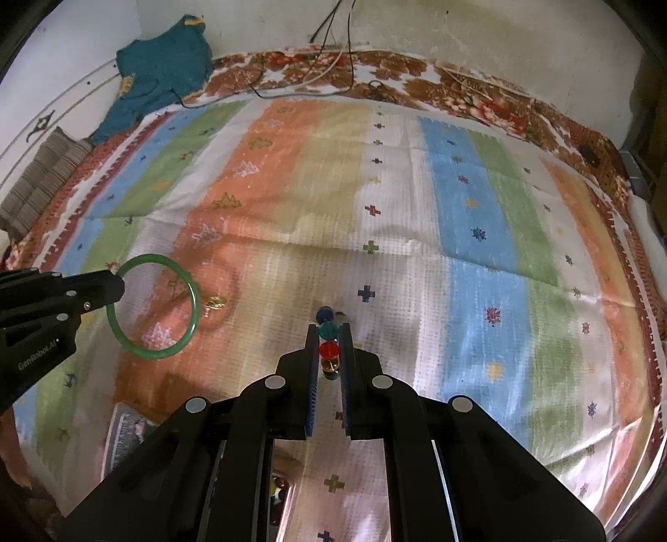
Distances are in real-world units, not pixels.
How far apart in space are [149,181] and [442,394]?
0.506 meters

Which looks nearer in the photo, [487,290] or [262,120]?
[487,290]

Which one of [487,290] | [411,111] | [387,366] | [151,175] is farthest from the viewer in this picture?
[411,111]

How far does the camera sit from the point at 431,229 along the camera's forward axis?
0.940 ft

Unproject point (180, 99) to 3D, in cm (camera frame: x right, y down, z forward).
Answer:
(-45.4, -51.9, 53.4)

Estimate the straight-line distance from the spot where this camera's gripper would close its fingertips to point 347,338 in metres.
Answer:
0.023

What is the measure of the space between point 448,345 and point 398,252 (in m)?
0.108

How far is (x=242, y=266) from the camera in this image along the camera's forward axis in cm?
25.7

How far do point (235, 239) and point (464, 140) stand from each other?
46.3 centimetres

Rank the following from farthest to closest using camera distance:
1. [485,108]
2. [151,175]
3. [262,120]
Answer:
[485,108], [262,120], [151,175]

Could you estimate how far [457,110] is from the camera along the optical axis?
0.506m

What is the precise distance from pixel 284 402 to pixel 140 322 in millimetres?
234

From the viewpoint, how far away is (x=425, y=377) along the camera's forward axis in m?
0.200

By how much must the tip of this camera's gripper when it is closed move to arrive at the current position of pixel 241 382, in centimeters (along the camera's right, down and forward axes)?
(-8.0, 5.9, 6.9)

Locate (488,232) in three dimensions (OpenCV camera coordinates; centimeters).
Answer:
(20.4, -5.2, 29.0)

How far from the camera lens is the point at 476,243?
0.912ft

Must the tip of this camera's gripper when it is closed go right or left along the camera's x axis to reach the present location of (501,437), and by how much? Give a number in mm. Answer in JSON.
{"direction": "right", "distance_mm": 45}

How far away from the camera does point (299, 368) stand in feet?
0.289

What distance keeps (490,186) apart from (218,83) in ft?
2.517

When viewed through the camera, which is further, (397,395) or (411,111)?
(411,111)

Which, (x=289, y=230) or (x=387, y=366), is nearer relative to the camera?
(x=387, y=366)

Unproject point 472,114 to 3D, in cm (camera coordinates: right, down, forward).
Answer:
(36.7, -41.5, 50.3)

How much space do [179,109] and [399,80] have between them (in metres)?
0.605

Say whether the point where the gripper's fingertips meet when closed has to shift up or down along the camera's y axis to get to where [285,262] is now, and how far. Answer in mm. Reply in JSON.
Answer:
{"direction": "up", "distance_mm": 46}

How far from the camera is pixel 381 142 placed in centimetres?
38.3

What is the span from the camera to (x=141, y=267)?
24.7 centimetres

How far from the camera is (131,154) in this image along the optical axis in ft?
1.303
